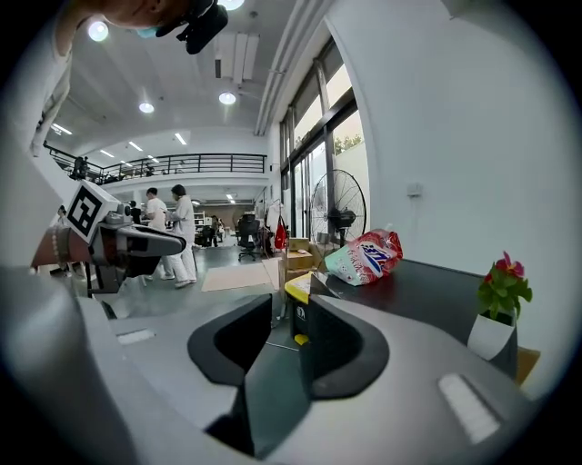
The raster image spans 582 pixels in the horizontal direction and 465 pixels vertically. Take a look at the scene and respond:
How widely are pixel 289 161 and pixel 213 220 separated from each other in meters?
3.46

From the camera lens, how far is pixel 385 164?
2.849 feet

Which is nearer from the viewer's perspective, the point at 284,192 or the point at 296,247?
the point at 296,247

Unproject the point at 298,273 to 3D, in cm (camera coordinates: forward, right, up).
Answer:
(138.8, 9.9, -48.5)

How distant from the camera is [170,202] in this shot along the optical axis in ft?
13.52

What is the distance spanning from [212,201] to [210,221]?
81.0 centimetres

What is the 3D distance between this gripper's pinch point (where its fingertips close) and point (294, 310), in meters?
1.02

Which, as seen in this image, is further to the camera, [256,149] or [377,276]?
[256,149]

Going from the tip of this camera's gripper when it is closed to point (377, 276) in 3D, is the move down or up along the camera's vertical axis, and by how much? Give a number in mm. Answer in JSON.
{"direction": "down", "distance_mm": 107}

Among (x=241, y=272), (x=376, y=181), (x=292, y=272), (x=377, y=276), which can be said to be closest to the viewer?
(x=377, y=276)

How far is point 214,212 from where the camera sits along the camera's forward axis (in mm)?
4942

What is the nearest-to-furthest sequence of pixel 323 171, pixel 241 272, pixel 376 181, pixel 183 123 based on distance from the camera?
pixel 376 181 → pixel 323 171 → pixel 241 272 → pixel 183 123

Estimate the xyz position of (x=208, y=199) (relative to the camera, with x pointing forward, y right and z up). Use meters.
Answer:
(4.895, -3.164, 1.108)

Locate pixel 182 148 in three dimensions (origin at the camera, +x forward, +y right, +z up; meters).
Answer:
(3.774, -3.831, 2.838)

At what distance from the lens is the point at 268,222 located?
3.55m

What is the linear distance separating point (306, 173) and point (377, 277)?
2.64m

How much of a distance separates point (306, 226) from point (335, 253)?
2308 mm

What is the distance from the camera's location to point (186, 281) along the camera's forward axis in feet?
5.96

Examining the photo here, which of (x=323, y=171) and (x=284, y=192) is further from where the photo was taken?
(x=284, y=192)

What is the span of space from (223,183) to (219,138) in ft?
5.61

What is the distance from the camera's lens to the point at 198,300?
1.49m

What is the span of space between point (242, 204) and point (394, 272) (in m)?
5.45

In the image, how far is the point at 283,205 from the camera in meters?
3.53

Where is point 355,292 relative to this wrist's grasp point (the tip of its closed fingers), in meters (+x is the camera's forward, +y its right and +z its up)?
(0.233, 0.190, -0.130)

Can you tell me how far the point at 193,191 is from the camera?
14.639 ft

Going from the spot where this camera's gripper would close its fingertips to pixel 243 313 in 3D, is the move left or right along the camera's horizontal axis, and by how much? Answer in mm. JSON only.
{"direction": "left", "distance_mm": 21}

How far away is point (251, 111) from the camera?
3805mm
